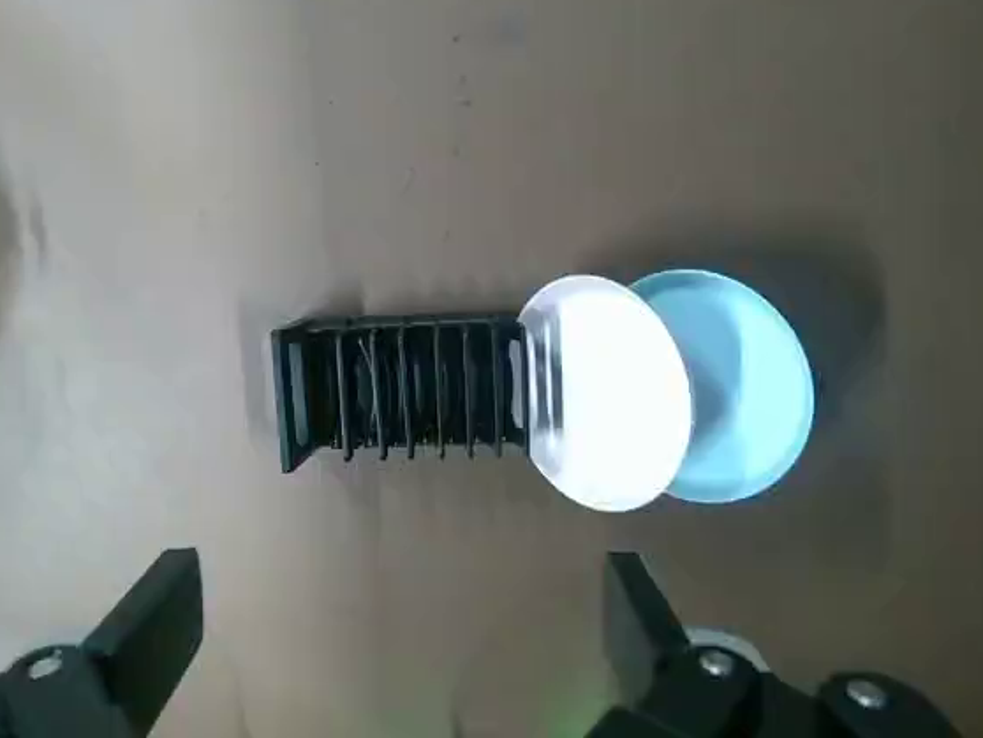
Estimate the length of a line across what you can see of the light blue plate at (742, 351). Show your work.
Actual size ≈ 17.4 cm
Edges: (711, 272), (751, 495)
Size in pixels = √((751 - 711)² + (495 - 272)²) = 227 px
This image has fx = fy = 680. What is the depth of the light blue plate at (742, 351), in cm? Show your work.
Depth = focal length · actual size / size in pixels = 680 · 17.4 / 227 = 52.1 cm
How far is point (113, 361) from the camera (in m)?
0.643
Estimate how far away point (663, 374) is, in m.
0.493
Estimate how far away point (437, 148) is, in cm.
60.5
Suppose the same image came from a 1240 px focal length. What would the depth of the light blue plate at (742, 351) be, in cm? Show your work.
Depth = focal length · actual size / size in pixels = 1240 · 17.4 / 227 = 95.0 cm
